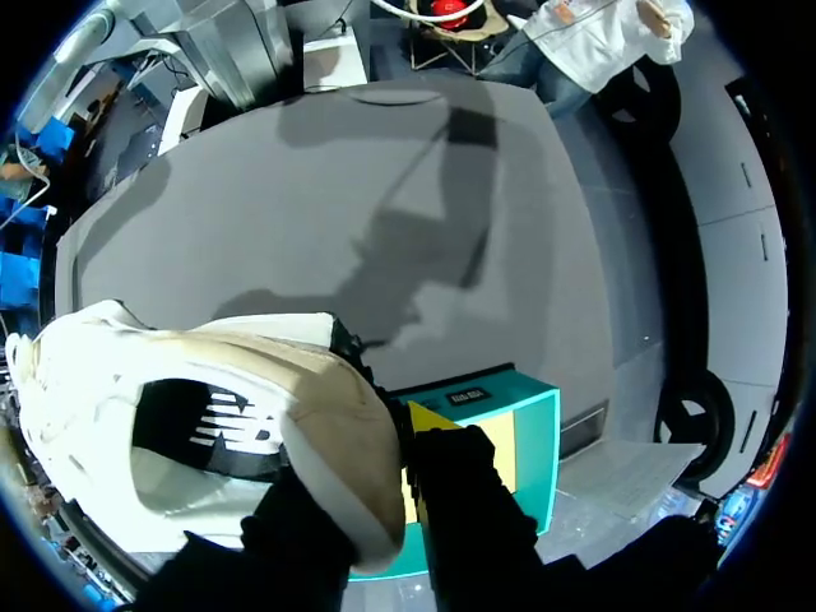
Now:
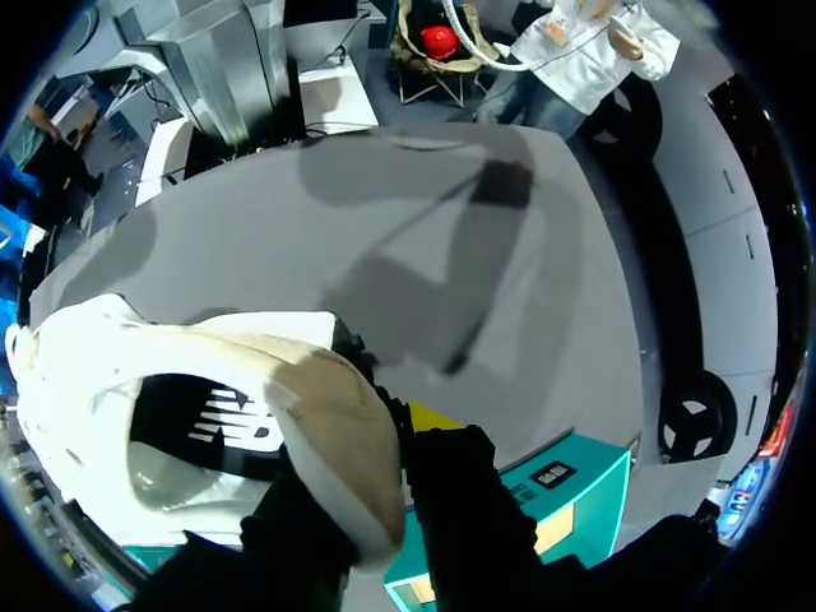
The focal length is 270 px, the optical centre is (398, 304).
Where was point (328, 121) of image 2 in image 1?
[324, 85]
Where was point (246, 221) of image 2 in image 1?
[236, 161]
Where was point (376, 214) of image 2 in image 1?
[331, 151]
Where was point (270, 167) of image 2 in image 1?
[258, 121]
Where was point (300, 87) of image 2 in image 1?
[303, 55]
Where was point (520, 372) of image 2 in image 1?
[448, 289]
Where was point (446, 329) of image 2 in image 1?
[376, 240]
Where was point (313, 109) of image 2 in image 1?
[312, 74]
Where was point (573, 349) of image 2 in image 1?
[514, 280]
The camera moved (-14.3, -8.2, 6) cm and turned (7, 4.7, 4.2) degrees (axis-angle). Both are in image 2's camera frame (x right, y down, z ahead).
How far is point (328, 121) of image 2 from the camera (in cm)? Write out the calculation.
Match in image 1: (324, 85)
Lens distortion: too large to triangulate
Depth by eye ≈ 64.2 cm
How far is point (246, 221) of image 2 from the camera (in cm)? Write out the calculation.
Match in image 1: (236, 161)
Lens distortion: too large to triangulate
Depth by eye ≈ 34.6 cm
